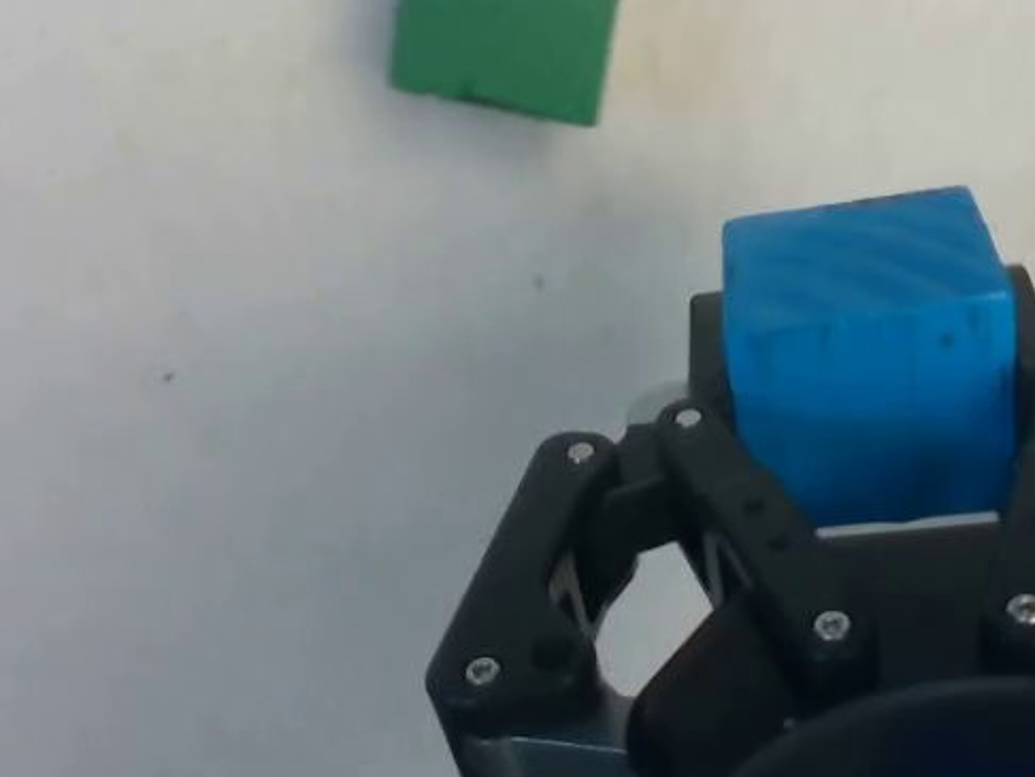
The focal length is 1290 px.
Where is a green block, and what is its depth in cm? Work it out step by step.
Position in the image: (522, 45)
Opposite edges: (399, 19), (607, 54)
Apparent span = √((607 - 399)² + (54 - 19)²) = 211 px
True span ≈ 4.8 cm
Distance from the camera = focal length · true span / apparent span = 1290 · 4.8 / 211 = 29.3 cm
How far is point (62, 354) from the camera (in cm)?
38.2
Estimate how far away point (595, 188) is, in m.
0.370
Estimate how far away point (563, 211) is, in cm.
37.2
